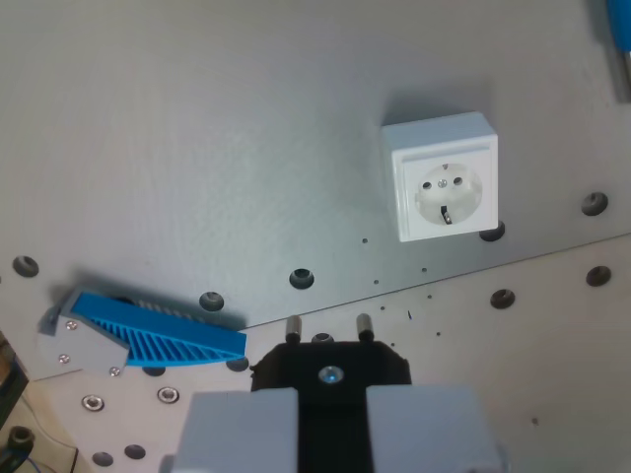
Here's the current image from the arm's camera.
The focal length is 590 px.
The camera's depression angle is 63 degrees.
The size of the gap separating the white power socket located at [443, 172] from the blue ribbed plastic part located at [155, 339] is 14 cm.
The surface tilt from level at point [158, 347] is 3 degrees.
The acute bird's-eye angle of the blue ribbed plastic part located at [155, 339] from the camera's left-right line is 20 degrees.
